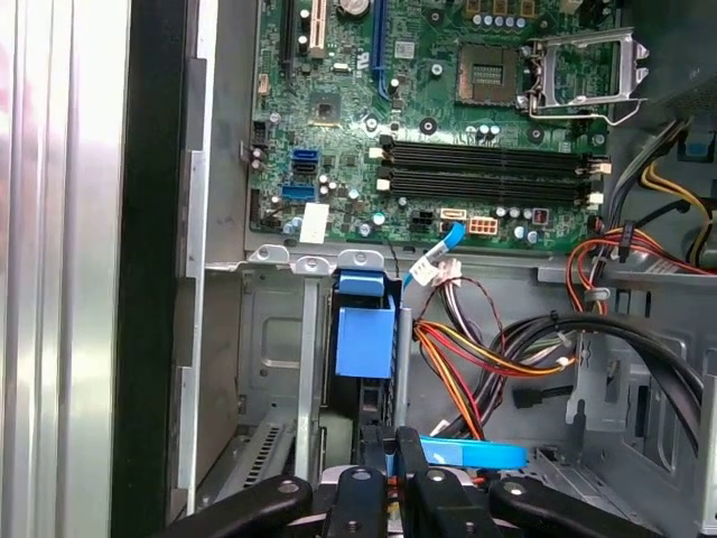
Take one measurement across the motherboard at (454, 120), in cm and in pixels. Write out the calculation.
Actual span: about 24.2 cm
Edge pixels: (253, 112), (607, 127)
Span in the image = sqrt((607 - 253)^2 + (127 - 112)^2) = 354 px
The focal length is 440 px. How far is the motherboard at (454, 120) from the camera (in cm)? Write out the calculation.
Depth = focal length * actual span / span in the image = 440 * 24.2 / 354 = 30.1 cm
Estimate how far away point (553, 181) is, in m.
0.300
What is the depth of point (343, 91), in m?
0.300
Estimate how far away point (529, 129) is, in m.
0.302
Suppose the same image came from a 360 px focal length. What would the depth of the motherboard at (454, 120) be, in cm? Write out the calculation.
Depth = focal length * actual span / span in the image = 360 * 24.2 / 354 = 24.6 cm
